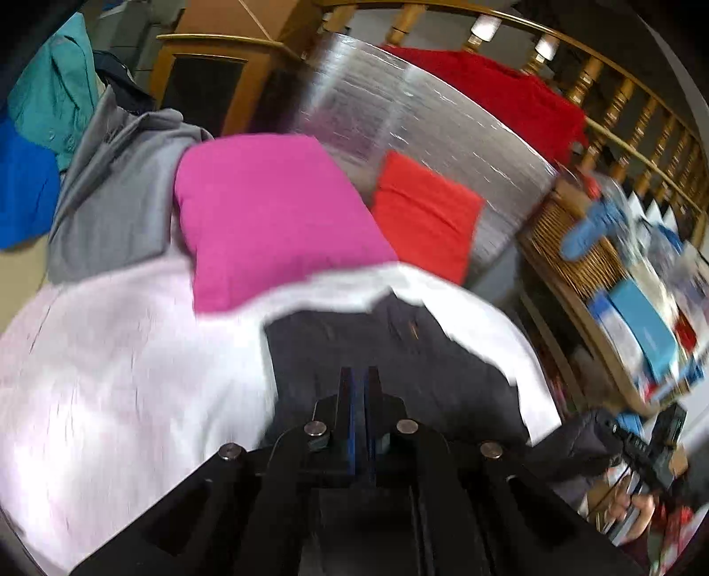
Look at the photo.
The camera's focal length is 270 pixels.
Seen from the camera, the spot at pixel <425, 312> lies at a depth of 58 centimeters.
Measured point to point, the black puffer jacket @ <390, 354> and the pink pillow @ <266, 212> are 31 centimeters apart.
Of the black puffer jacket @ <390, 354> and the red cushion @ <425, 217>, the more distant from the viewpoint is the red cushion.
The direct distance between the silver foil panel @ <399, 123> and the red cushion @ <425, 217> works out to 34 centimeters.
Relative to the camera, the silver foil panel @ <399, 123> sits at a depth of 77 centimeters.
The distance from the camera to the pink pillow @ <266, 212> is 40 centimeters.
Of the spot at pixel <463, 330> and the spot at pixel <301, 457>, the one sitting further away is the spot at pixel <463, 330>.
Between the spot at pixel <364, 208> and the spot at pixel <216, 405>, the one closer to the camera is the spot at pixel <216, 405>.
